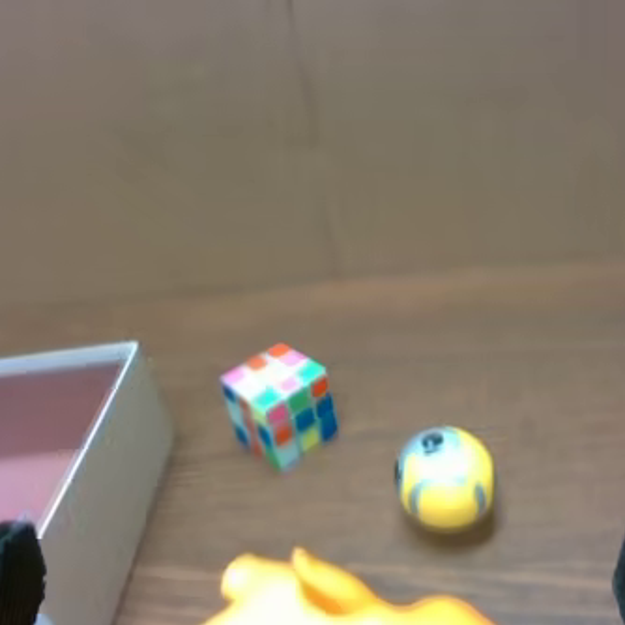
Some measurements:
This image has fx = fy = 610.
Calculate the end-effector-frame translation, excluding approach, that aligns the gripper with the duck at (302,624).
Left: 0.008 meters and down: 0.150 meters.
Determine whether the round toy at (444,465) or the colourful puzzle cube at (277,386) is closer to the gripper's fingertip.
The round toy.
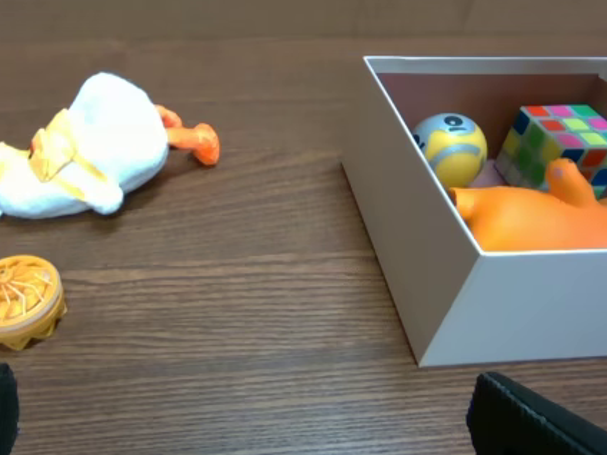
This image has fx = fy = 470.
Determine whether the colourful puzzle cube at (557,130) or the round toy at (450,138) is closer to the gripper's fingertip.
The round toy.
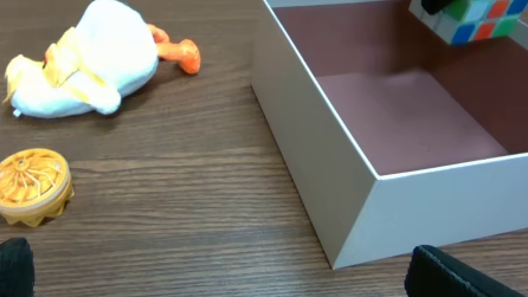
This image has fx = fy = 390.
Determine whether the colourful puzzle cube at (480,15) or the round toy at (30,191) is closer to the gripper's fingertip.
The round toy.
